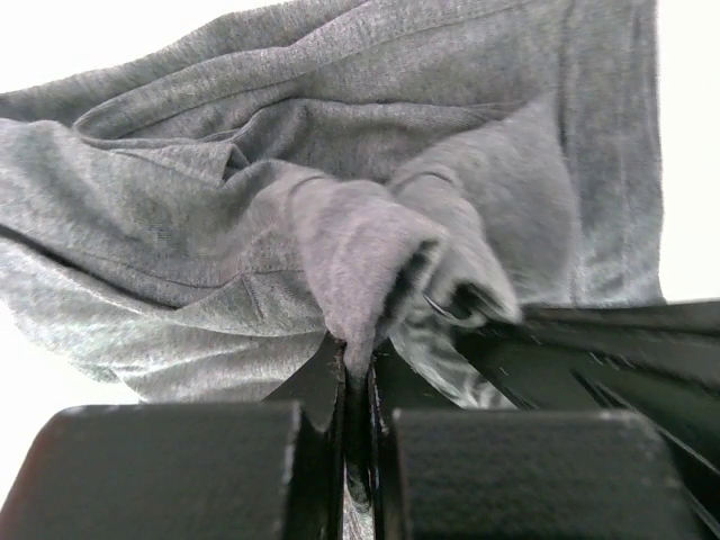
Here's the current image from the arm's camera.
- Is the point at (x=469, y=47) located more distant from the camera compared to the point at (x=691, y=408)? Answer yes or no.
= yes
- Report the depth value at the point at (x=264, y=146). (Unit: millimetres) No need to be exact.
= 162
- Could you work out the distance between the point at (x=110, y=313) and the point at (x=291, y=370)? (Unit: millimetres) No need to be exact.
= 74
